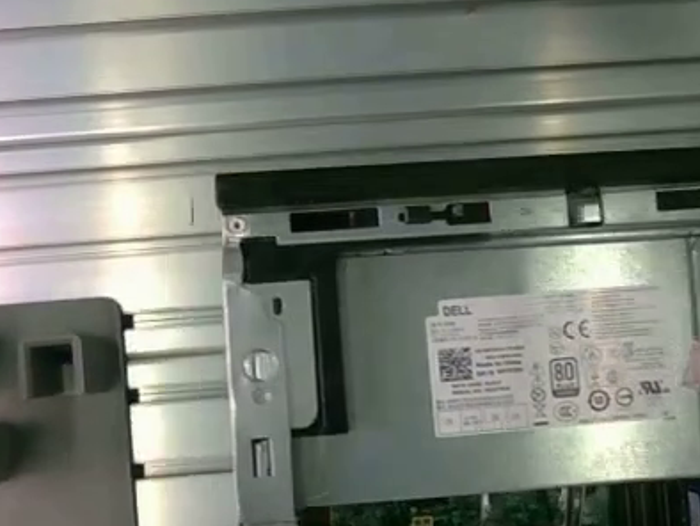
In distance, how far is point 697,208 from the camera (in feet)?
0.735

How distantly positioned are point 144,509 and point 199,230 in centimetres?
15.1

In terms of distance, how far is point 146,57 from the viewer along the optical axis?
386 millimetres

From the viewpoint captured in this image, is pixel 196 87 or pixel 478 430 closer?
pixel 478 430

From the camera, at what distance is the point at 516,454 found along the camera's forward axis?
0.220m

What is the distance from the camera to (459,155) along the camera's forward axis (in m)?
0.395

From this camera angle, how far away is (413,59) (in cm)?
39.9

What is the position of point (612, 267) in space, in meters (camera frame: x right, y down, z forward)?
(0.082, 0.002, 0.228)

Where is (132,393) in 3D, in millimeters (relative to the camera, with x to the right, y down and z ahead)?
(-115, 69, 363)

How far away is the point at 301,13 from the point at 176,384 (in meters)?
0.213

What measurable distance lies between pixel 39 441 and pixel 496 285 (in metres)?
0.256

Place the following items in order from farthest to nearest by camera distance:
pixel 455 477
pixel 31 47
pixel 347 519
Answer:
pixel 31 47
pixel 347 519
pixel 455 477

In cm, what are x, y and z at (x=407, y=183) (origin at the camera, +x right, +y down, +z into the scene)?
(1.7, -2.3, 21.4)

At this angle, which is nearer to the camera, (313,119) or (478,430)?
(478,430)

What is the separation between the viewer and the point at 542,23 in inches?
16.05

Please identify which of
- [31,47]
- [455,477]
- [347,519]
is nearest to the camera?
[455,477]

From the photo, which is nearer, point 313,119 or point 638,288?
point 638,288

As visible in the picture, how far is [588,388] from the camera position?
8.81 inches

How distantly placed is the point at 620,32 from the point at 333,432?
12.17 inches

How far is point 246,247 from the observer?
209mm

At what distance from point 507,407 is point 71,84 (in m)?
0.293

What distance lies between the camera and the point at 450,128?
39.6 centimetres

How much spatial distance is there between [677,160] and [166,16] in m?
0.280
